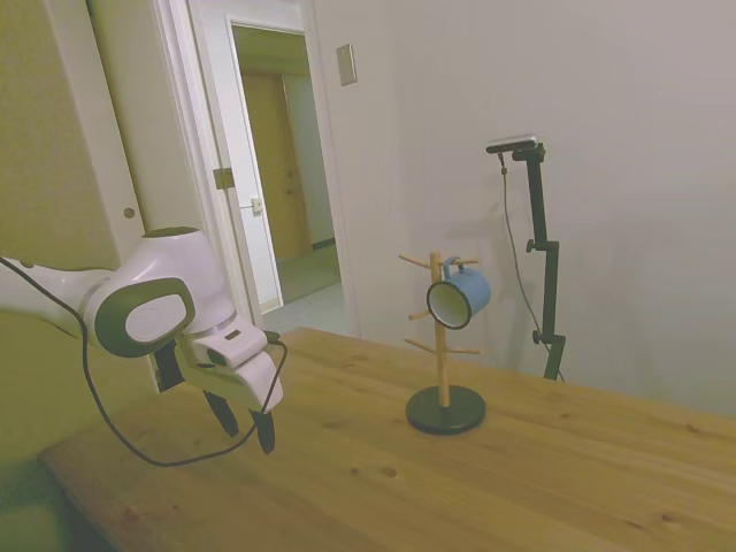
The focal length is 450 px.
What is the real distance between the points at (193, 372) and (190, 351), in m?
0.098
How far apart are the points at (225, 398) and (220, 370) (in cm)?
10.1
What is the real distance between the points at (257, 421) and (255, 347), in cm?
12.3
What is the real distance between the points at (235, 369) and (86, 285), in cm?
20.4
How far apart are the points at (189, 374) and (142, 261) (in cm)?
23.4
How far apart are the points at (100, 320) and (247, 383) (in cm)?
18.7
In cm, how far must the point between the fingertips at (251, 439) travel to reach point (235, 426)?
4.2
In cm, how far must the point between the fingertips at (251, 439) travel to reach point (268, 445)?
4.9
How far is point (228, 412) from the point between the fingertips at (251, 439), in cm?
5.7
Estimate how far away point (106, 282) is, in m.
0.525
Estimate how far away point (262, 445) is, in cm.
66.2
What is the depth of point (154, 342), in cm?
51.8
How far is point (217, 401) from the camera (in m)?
0.700
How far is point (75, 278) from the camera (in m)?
0.564
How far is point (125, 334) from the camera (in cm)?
49.7
